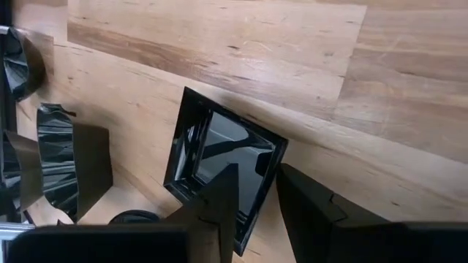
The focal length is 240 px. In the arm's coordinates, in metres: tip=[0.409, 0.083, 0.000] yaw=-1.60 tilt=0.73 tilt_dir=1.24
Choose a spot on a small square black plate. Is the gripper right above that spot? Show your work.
Small square black plate: at (220, 156)
Spot straight below the gripper: (261, 171)
Error right in the picture ≈ -0.026 m
Error up in the picture ≈ 0.002 m
Picture right, in the arm's axes = (cos(yaw), sin(yaw)) = (cos(-1.60), sin(-1.60)) = (-0.029, -1.000)
Picture up, in the arm's axes = (-sin(yaw), cos(yaw)) = (1.000, -0.029)
Move = error right * picture right + error up * picture up = -0.026 * (-0.029, -1.000) + 0.002 * (1.000, -0.029) = (0.003, 0.026) m
Goal = tip + move = (0.409, 0.083) + (0.003, 0.026) = (0.412, 0.109) m
Length of the move = sqrt(0.003^2 + 0.026^2) = 0.026 m
Lined up (within 0.02 m)? 0.026 >= 0.02, so no
